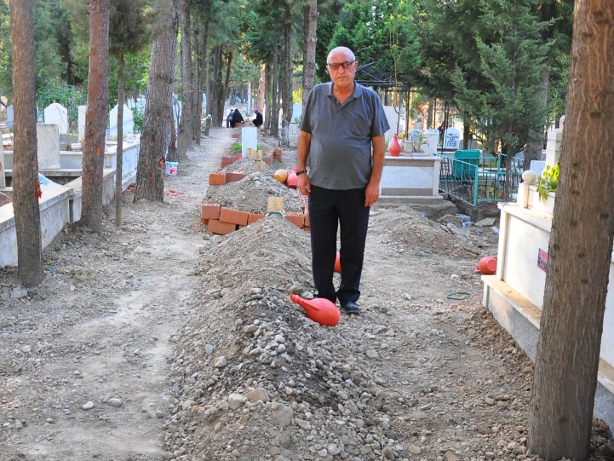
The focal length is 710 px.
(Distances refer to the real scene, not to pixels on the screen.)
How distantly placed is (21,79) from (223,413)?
4.10 meters

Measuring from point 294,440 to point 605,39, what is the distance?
7.73 feet

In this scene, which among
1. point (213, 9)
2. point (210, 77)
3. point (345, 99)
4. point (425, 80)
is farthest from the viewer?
point (210, 77)

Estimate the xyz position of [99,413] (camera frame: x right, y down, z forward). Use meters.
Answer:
(-1.23, 1.08, 4.16)

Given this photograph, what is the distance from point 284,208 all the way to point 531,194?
5563mm

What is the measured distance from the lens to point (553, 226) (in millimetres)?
3378

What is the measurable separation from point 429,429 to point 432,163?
425 inches

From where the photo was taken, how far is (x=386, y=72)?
22562mm

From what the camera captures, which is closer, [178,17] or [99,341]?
[99,341]

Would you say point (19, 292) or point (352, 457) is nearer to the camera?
point (352, 457)

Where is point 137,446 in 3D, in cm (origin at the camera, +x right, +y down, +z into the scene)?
(-91, 115, 378)

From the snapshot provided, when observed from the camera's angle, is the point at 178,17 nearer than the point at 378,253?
No

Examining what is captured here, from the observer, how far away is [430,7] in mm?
19723

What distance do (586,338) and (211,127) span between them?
4690 centimetres

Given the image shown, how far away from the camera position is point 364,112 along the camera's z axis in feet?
17.1

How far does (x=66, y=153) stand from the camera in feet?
43.6

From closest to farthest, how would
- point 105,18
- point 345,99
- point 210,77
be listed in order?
point 345,99 → point 105,18 → point 210,77

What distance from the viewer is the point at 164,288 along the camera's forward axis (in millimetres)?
7062

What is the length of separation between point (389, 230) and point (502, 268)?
4734 millimetres

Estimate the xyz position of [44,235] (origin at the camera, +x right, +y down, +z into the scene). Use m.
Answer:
(-2.96, 0.06, 7.93)

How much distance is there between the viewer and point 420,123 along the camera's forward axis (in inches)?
1292

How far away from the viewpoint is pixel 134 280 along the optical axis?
7.32 m

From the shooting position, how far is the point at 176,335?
5603mm
